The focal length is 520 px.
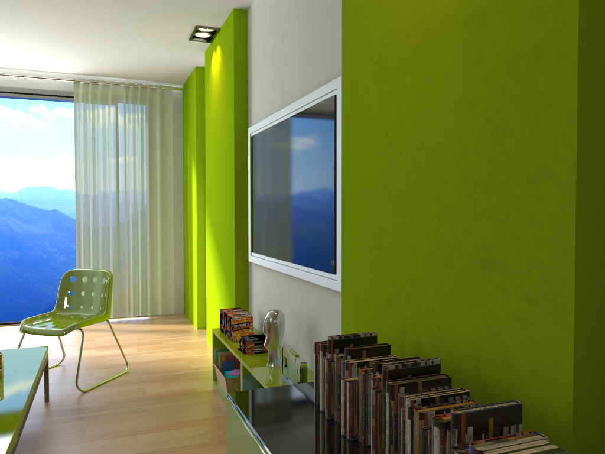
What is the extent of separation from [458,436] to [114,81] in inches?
219

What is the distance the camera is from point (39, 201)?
36.5 feet

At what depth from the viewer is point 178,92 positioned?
238 inches

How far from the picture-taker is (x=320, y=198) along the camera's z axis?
97.2 inches

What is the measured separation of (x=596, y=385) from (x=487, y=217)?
17.3 inches

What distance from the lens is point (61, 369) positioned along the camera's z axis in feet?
13.0

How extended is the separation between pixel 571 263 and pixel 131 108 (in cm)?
541

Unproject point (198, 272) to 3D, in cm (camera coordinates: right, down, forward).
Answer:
(-105, 46, 528)

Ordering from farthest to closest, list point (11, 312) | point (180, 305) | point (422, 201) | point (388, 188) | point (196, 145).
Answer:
point (11, 312) → point (180, 305) → point (196, 145) → point (388, 188) → point (422, 201)

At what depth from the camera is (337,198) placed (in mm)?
2291

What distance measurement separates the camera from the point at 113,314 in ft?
18.7

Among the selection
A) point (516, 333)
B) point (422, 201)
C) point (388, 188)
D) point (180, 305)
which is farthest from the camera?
point (180, 305)

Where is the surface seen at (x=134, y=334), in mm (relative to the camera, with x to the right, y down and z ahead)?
(-1628, 1044, 5074)

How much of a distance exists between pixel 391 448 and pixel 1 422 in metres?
1.69

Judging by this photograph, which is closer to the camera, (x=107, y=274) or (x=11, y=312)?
(x=107, y=274)

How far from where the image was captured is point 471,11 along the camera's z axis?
135cm

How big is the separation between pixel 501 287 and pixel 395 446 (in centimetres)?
45

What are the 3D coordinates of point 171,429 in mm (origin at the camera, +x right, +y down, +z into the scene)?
(-720, 1109, 2870)

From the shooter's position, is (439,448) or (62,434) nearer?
(439,448)

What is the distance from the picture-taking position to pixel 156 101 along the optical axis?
19.1 feet

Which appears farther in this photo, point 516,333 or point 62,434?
point 62,434

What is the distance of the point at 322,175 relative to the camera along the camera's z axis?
8.01ft

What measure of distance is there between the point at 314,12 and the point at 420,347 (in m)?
1.77
